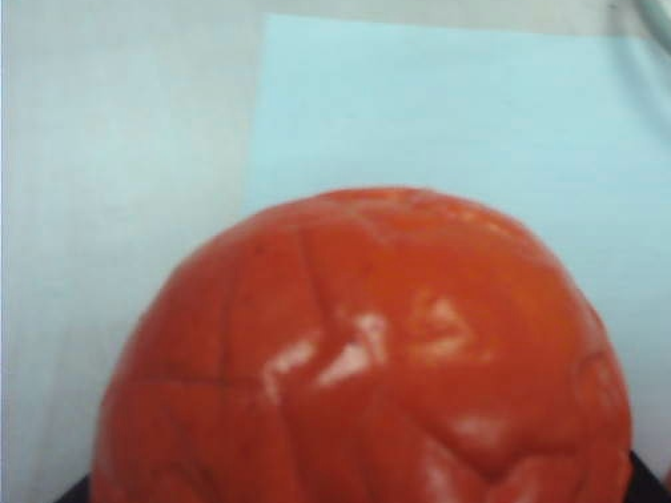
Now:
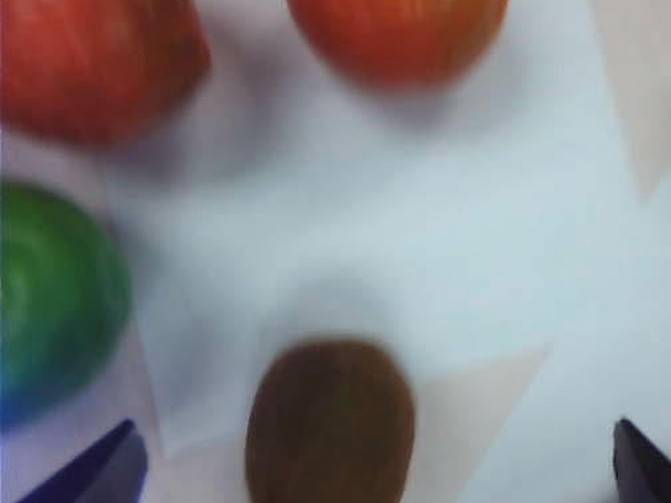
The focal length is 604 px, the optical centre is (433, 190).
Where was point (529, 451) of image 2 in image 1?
out of view
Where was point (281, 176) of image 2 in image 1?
out of view
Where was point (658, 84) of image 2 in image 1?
out of view
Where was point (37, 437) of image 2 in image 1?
out of view
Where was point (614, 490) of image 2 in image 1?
on the gripper
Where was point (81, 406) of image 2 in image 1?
out of view
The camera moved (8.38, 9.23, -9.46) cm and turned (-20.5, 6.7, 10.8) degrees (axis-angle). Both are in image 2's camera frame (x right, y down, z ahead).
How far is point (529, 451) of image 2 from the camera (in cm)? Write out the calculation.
Same point in image 1: out of view, so can't triangulate
Estimated depth ≈ 25.2 cm
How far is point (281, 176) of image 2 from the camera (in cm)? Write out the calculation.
Same point in image 1: out of view, so can't triangulate
Estimated depth ≈ 24.2 cm
